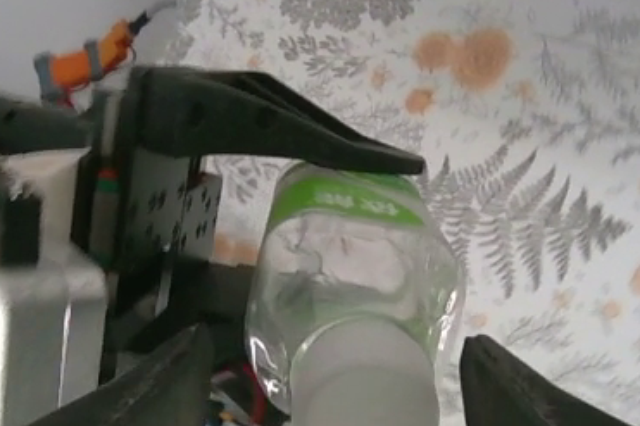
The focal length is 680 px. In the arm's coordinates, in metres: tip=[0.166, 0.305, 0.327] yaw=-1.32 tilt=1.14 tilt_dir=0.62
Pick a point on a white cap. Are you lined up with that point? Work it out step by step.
White cap: at (366, 407)
Going straight down, the gripper lands at: (335, 344)
Gap right in the image ~ 0.010 m
Gap up in the image ~ -0.013 m
Image right, in the arm's axes = (cos(yaw), sin(yaw)) = (cos(-1.32), sin(-1.32)) = (0.248, -0.969)
Image up, in the arm's axes = (-sin(yaw), cos(yaw)) = (0.969, 0.248)
Move = gap right * image right + gap up * image up = 0.010 * (0.248, -0.969) + (-0.013) * (0.969, 0.248) = (-0.010, -0.013) m
New position = tip + move = (0.166, 0.305) + (-0.010, -0.013) = (0.156, 0.292) m
Distance to move = sqrt((-0.010)**2 + (-0.013)**2) = 0.016 m
Lined up (within 0.02 m)? 0.016 < 0.02, so yes
